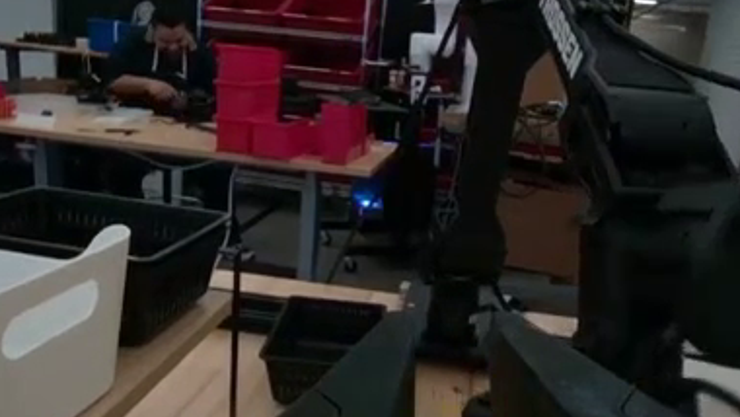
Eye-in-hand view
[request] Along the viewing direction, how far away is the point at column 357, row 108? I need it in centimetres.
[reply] I'd say 249.2 centimetres.
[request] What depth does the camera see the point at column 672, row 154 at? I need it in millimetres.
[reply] About 338 millimetres from the camera.
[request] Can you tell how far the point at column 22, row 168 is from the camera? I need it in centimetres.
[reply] Roughly 360.2 centimetres.
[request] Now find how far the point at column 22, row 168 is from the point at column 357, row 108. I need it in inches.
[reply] I'd say 86.2 inches.
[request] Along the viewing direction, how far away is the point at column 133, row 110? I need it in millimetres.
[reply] 3131 millimetres, roughly.
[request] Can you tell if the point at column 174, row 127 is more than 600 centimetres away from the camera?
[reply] no
